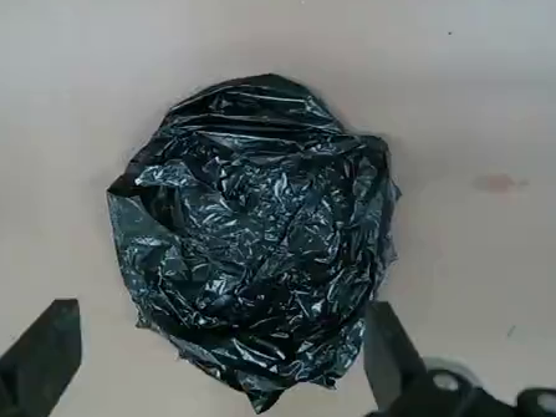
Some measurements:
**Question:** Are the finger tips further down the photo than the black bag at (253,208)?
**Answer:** Yes

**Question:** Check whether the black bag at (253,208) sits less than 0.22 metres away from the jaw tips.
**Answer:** No

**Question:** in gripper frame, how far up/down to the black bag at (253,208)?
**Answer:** Down by 0.068 metres

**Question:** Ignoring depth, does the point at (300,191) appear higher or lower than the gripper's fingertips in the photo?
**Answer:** Higher

